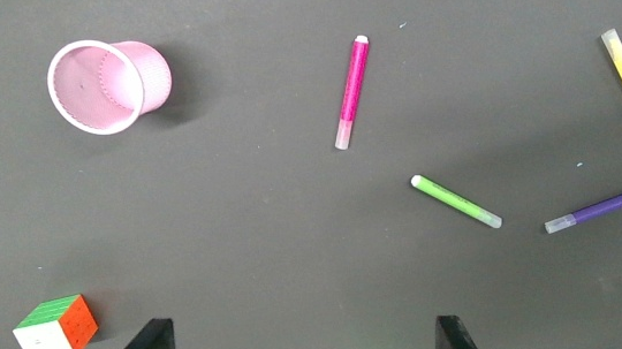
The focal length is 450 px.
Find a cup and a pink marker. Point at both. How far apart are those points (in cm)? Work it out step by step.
Cup: at (103, 85), depth ≈ 51.4 cm
Pink marker: at (358, 58), depth ≈ 51.0 cm
Difference in the image plane ≈ 29.8 cm
Depth difference = 51.4 − 51.0 = 0.4 cm
Distance = √(difference in the image plane² + depth difference²) = √(29.8² + 0.4²) = 29.8 cm
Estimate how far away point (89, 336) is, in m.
0.607
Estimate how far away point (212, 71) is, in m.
0.519
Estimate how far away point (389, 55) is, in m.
0.518
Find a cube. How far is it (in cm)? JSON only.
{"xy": [53, 334], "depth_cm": 56.2}
